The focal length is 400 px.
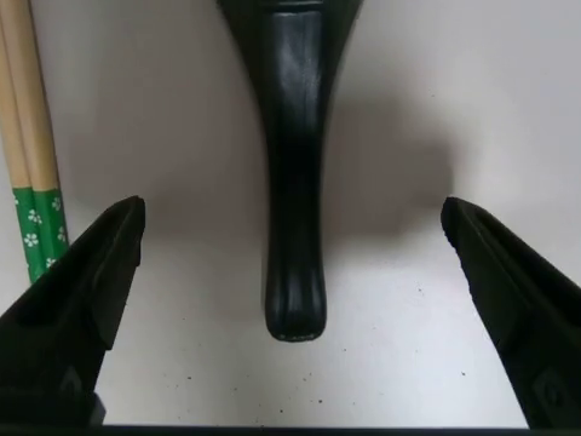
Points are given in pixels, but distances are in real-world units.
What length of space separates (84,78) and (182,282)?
0.08 m

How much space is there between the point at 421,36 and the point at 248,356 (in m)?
0.14

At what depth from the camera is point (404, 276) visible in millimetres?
159

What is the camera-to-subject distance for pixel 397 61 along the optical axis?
13.4 centimetres

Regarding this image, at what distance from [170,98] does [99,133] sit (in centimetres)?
2.8

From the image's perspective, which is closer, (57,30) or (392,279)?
(57,30)

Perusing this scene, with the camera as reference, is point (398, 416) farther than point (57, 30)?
Yes

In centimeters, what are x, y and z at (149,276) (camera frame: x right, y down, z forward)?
(-5.4, 2.3, 14.8)

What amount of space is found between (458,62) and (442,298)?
89mm

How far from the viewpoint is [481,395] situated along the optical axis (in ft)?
0.58

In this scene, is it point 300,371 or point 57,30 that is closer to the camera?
point 57,30

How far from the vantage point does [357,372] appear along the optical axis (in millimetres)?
168

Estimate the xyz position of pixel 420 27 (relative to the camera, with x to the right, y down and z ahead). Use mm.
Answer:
(43, -63, 132)

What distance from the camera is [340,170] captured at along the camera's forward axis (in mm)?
144

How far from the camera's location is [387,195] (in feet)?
0.49

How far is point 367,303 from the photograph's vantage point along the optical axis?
16.0 centimetres

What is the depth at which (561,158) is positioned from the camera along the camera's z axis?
150mm
